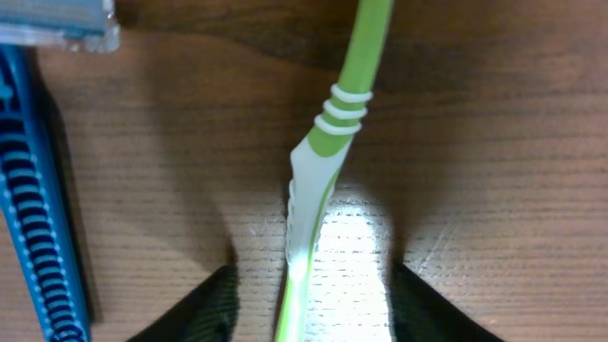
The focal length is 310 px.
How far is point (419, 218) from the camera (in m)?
0.084
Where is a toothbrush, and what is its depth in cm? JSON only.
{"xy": [319, 153], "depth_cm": 6.4}
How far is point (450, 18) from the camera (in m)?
0.062
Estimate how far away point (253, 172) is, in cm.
7.9
